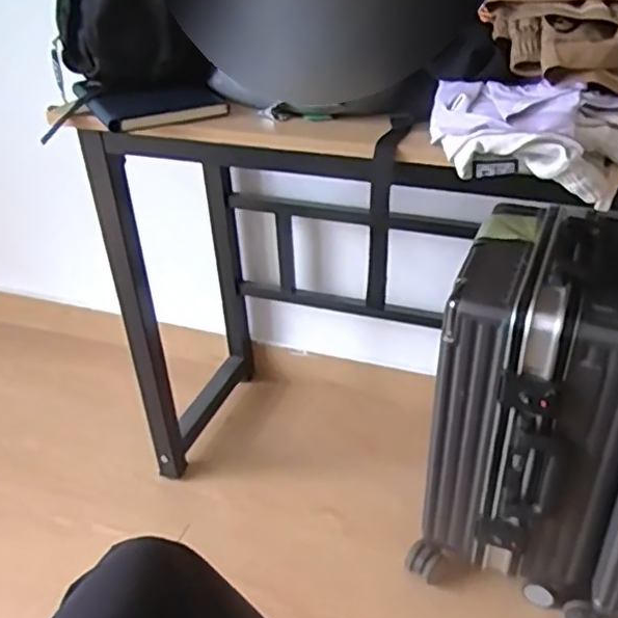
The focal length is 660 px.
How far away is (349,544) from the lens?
1.15 meters

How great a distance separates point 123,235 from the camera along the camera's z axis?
1034mm

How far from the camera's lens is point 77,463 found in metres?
1.33

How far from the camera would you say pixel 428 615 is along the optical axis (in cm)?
103.6

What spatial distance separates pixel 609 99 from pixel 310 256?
0.72m

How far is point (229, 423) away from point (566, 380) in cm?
78.5

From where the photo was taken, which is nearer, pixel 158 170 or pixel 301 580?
pixel 301 580

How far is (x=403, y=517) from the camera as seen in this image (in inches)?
45.23

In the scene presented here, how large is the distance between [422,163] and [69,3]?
512 millimetres

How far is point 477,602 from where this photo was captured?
1032 millimetres

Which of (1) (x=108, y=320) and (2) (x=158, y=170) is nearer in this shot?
(2) (x=158, y=170)

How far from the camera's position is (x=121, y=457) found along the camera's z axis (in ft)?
4.34

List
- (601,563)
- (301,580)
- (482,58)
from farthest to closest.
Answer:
(301,580), (601,563), (482,58)

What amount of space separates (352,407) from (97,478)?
0.54 metres

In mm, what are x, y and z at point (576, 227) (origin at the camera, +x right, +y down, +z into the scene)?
(383, -116, 923)

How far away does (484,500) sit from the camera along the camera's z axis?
36.86 inches

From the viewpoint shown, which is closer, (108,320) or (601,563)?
(601,563)

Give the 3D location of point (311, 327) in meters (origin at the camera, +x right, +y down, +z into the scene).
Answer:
(0.005, 0.039, 1.389)

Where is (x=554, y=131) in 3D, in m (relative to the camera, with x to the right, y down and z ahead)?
(0.237, -0.172, 0.623)

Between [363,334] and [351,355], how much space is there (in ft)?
0.21

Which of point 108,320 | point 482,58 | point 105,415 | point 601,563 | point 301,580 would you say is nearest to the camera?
point 482,58

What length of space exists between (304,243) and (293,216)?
64 mm

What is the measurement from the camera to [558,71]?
649 mm
